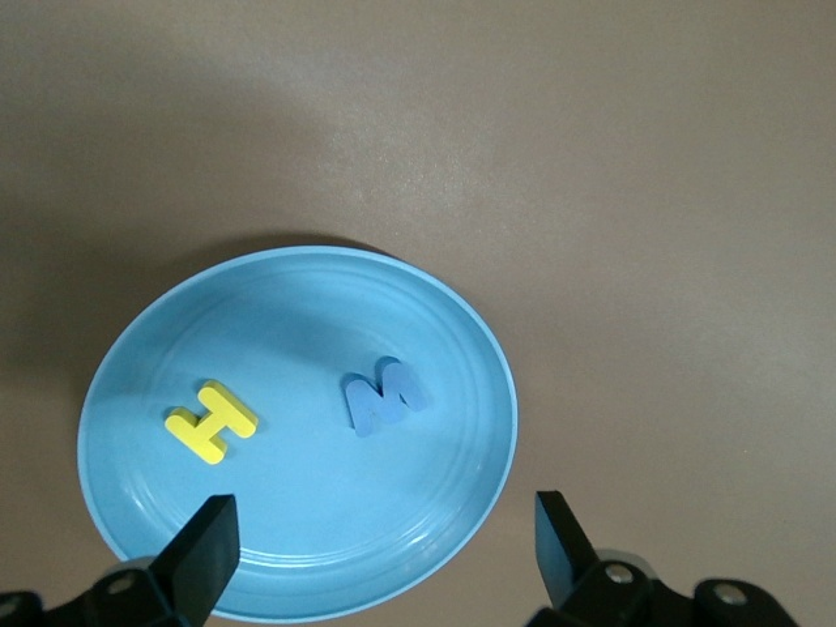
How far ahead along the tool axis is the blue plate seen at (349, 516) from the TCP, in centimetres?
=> Approximately 9.9 centimetres.
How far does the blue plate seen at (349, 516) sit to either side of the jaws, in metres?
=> Left by 0.027 metres.
